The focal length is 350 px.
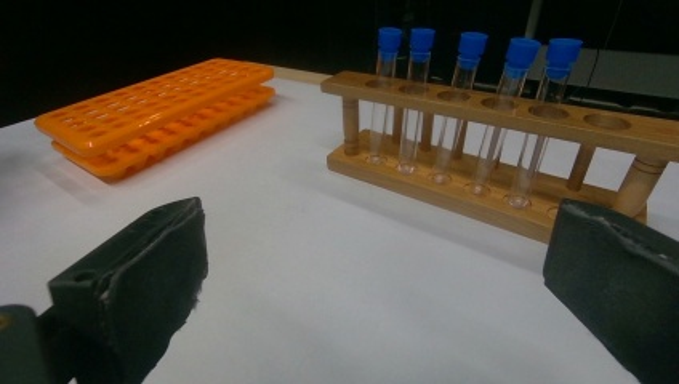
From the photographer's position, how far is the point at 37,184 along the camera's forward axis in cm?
34.7

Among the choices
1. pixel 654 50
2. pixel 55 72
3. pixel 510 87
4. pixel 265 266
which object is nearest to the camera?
pixel 510 87

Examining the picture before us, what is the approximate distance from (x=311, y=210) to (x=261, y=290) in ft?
0.275

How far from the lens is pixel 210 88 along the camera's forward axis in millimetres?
409

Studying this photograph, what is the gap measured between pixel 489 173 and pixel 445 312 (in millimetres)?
115

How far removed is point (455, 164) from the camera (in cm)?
30.1

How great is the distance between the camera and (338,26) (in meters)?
1.551

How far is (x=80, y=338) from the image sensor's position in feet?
0.189

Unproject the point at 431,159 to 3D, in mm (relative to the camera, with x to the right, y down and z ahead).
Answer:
(83, -29, 311)

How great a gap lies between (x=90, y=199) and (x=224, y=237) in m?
0.155

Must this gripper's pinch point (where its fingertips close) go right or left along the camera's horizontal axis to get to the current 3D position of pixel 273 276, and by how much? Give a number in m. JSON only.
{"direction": "left", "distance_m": 0.053}

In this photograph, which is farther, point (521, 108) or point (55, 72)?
point (55, 72)

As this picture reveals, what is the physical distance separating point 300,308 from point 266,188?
13.5 cm

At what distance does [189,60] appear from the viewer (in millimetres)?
1360

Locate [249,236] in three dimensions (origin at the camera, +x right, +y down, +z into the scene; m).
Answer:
(-0.069, 0.034, 0.266)

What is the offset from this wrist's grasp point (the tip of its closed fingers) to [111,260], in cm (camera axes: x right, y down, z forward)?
(-4.9, 0.6, -5.1)

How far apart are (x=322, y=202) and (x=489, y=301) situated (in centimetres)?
14.7

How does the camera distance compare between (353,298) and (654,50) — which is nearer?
(353,298)

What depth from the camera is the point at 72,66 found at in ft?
3.109

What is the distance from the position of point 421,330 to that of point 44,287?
9.93 inches

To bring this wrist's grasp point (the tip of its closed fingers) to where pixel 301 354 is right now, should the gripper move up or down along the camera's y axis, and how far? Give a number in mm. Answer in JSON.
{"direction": "down", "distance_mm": 81}

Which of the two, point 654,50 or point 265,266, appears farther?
point 654,50

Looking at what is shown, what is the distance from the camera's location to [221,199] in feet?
1.008

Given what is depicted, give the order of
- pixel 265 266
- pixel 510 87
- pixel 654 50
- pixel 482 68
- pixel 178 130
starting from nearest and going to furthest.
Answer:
pixel 510 87, pixel 265 266, pixel 178 130, pixel 654 50, pixel 482 68

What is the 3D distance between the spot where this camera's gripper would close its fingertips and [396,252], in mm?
139

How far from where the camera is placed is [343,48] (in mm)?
1609

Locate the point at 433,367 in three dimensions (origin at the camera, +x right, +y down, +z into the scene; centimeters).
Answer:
(4.8, 9.0, 17.7)
